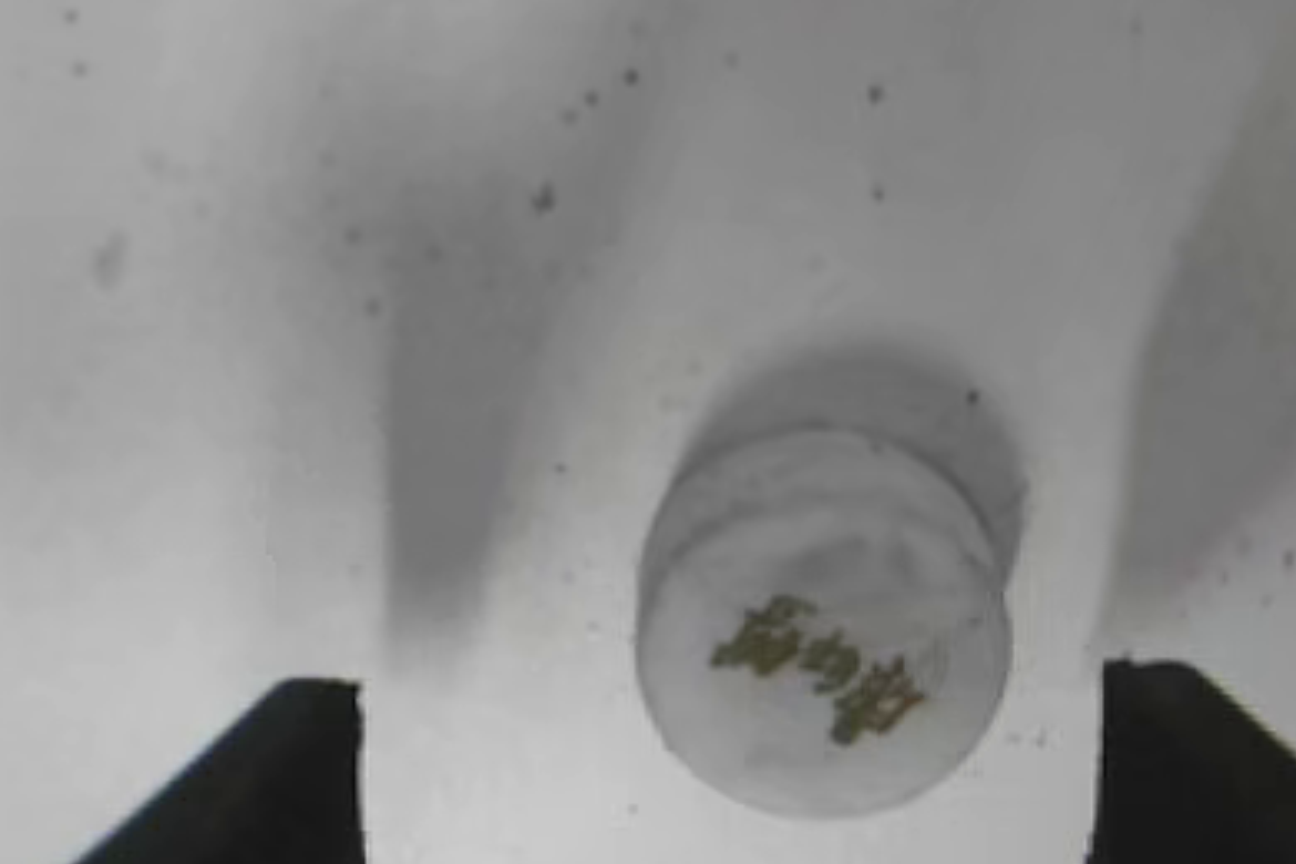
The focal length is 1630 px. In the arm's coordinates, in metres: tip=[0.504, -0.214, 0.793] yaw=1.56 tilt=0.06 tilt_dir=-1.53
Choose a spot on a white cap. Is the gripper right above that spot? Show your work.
White cap: at (829, 616)
Spot straight below the gripper: (740, 731)
Offset right in the image ≈ 0.006 m
Offset up in the image ≈ 0.010 m
Image right, in the arm's axes = (cos(yaw), sin(yaw)) = (cos(1.56), sin(1.56)) = (0.011, 1.000)
Image up, in the arm's axes = (-sin(yaw), cos(yaw)) = (-1.000, 0.011)
Move = offset right · image right + offset up · image up = 0.006 · (0.011, 1.000) + 0.010 · (-1.000, 0.011) = (-0.010, 0.006) m
Target = tip + move = (0.504, -0.214) + (-0.010, 0.006) = (0.494, -0.208) m
Length of the move = √((-0.010)² + 0.006²) = 0.012 m
Lined up (within 0.02 m)? 0.012 < 0.02, so yes
